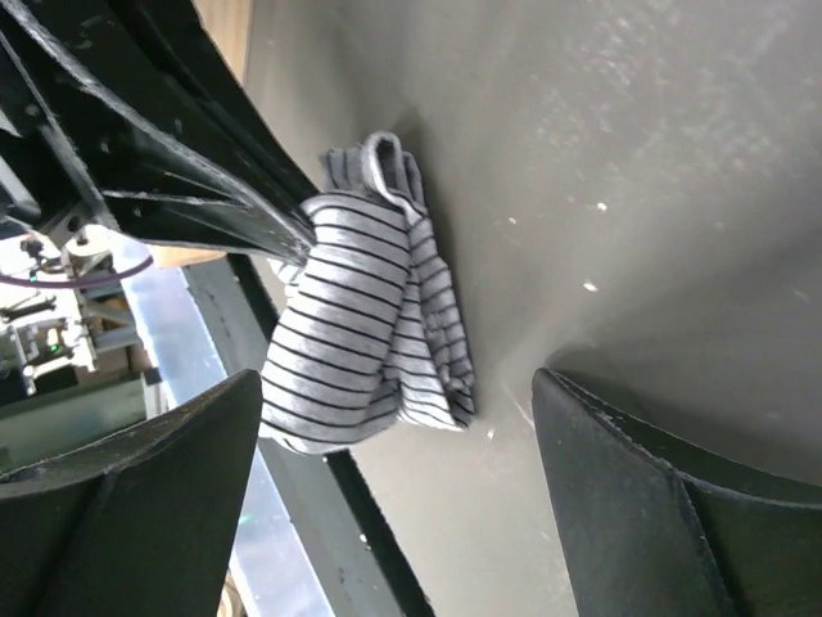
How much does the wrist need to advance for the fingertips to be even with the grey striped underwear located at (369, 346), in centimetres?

1.7 cm

